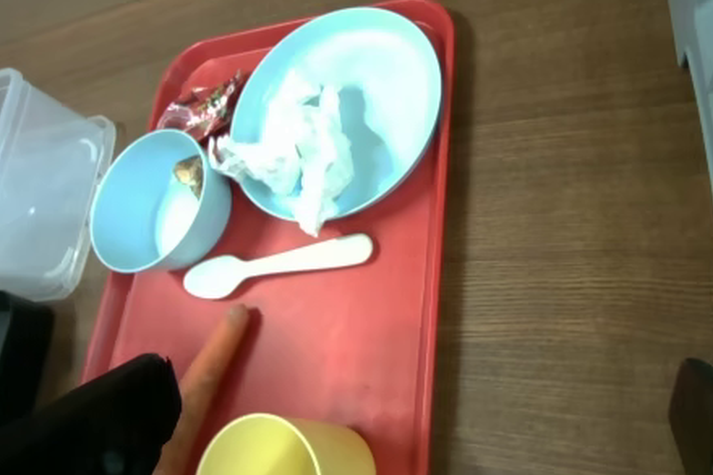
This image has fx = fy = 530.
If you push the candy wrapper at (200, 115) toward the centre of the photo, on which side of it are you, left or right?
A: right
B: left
B
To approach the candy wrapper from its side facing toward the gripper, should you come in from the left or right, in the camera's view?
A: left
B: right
B
